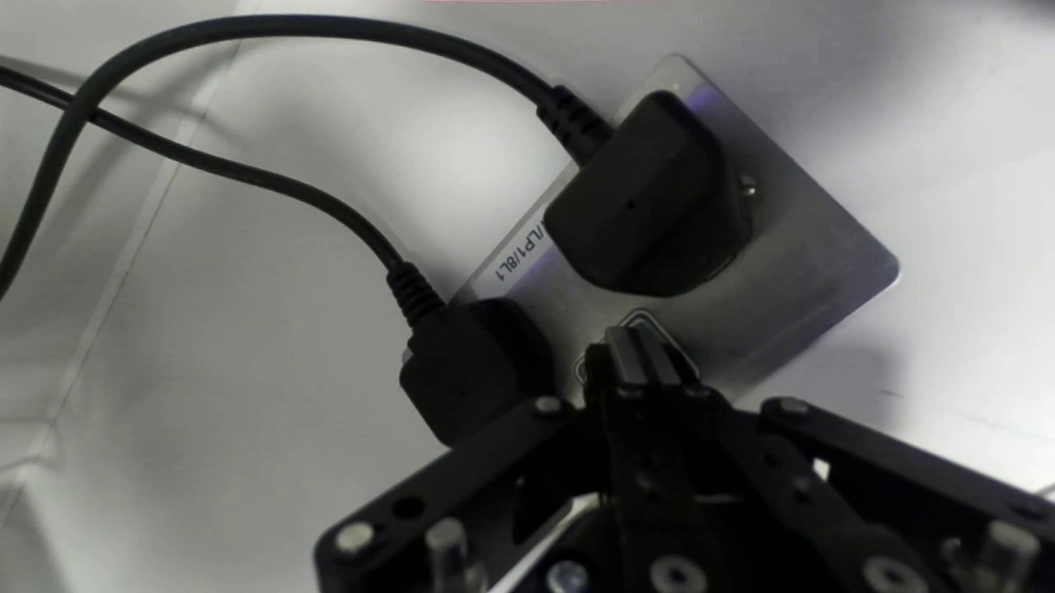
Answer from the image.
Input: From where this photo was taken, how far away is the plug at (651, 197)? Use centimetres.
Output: The plug at (651, 197) sits about 14.2 cm away.
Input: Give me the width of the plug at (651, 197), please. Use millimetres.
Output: 48 mm
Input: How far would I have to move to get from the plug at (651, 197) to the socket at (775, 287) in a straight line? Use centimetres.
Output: Roughly 4.5 cm.
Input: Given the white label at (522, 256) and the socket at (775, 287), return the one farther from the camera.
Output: It's the white label.
